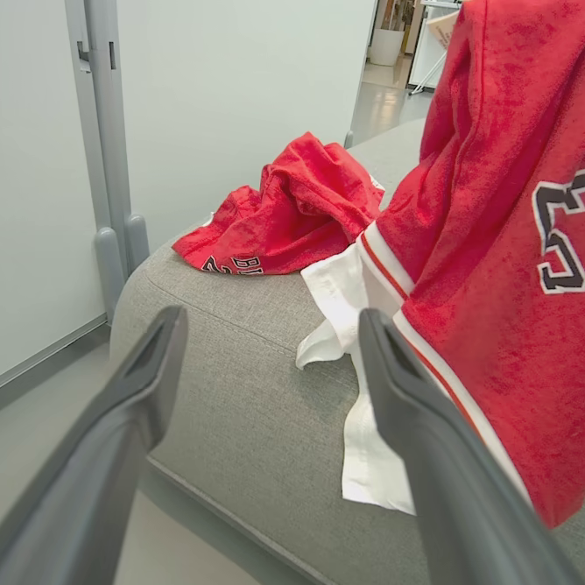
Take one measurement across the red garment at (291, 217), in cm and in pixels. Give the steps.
Physical size ≈ 16.1 cm
Opposite edges: (227, 274), (356, 161)
Size in the image = √((356 - 227)² + (274 - 161)²) = 171 px
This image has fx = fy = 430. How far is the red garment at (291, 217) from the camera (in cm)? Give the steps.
Distance from the camera = focal length × physical size / size in the image = 430 × 16.1 / 171 = 40.5 cm
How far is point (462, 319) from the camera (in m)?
0.248
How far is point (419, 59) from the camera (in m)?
3.521
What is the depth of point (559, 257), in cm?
21.7
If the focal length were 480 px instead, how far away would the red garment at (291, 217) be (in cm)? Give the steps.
Distance from the camera = focal length × physical size / size in the image = 480 × 16.1 / 171 = 45.2 cm
